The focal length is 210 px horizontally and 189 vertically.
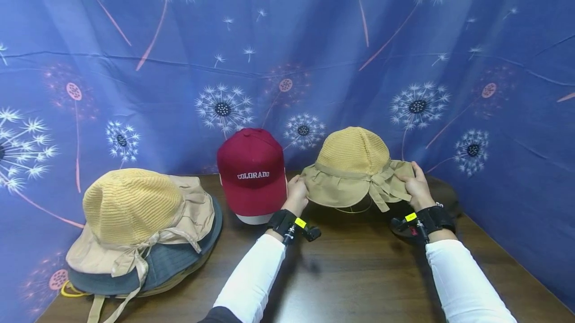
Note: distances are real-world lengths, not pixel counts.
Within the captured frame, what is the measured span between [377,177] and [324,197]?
0.141 meters

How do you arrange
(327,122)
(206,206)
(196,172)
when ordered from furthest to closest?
(196,172) > (327,122) > (206,206)

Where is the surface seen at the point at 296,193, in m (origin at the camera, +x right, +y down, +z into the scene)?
(0.034, 0.086, 0.503)

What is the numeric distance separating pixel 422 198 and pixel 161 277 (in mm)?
592

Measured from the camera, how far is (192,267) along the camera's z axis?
0.464 metres

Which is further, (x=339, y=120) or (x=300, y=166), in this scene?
(x=300, y=166)

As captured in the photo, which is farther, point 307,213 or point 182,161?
point 182,161

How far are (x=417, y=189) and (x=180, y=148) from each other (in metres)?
0.740

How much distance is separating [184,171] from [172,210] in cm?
35.0

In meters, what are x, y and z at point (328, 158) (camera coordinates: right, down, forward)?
(0.120, -0.011, 0.540)

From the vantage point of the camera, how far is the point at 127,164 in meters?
0.643

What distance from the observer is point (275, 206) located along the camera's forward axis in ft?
1.732

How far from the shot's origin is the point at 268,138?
0.541 meters

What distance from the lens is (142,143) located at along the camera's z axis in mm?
722

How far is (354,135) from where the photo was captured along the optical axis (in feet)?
1.710

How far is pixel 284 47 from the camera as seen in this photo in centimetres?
55.4

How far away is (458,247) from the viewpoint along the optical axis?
37.3 centimetres

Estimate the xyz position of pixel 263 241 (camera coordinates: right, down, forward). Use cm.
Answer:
(-3.5, 16.8, 39.5)

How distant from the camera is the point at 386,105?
69.7 cm

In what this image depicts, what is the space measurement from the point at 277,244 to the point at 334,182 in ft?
0.716

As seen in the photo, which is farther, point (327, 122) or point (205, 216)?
point (327, 122)

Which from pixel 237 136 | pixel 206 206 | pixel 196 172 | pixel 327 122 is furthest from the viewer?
pixel 196 172

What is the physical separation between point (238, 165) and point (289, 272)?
29.4 cm
